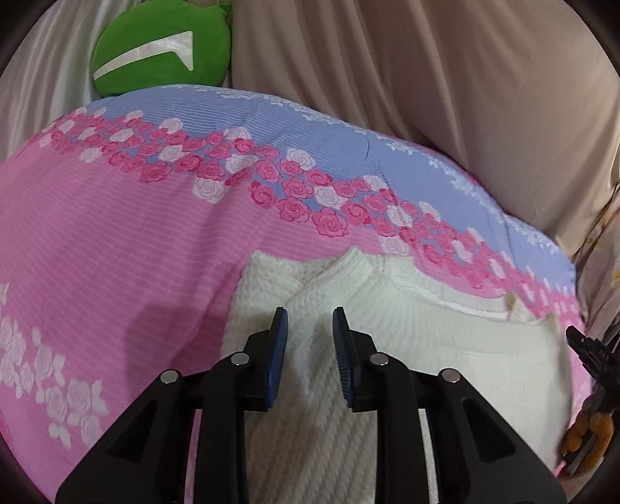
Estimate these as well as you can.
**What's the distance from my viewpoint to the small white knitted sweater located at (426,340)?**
about 163 millimetres

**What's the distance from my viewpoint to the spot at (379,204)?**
about 291 millimetres

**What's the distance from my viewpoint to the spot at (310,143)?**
about 326 millimetres

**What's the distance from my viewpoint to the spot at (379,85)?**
about 414 millimetres

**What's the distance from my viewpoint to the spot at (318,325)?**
about 138 millimetres

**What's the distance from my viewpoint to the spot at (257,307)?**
about 138 millimetres

